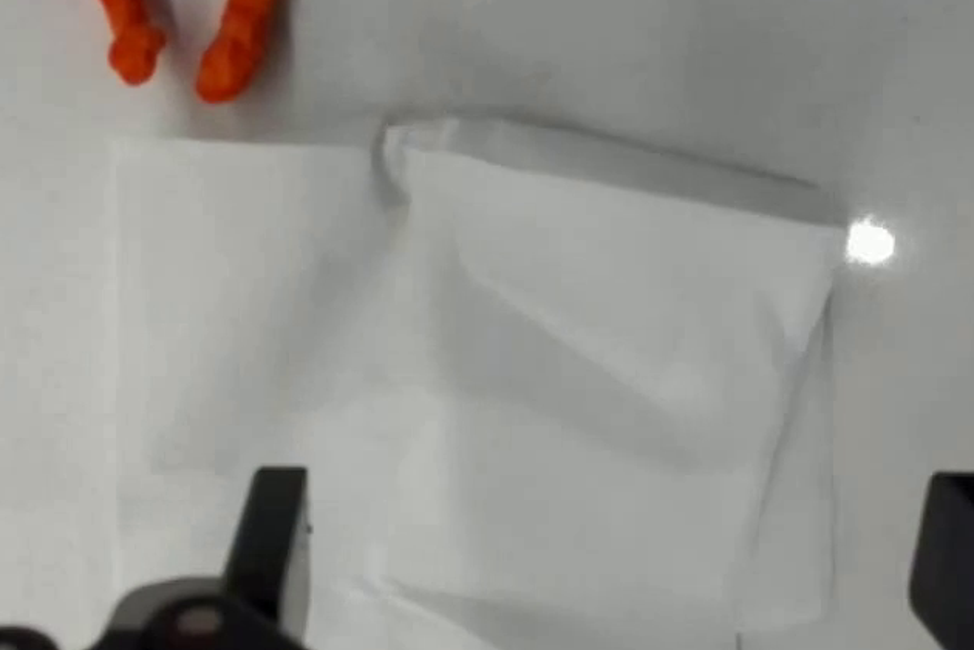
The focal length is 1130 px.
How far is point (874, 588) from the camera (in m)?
0.228
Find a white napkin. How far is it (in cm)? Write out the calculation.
Pixel: (481, 324)
Opposite edges: (120, 431), (826, 451)
Span in pixels = sqrt((826 - 120)^2 + (451 - 431)^2) = 706 px
Actual span ≈ 13.2 cm
Distance from the camera = focal length * actual span / span in pixels = 1130 * 13.2 / 706 = 21.1 cm
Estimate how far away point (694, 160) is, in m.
0.197
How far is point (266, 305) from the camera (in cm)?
19.6
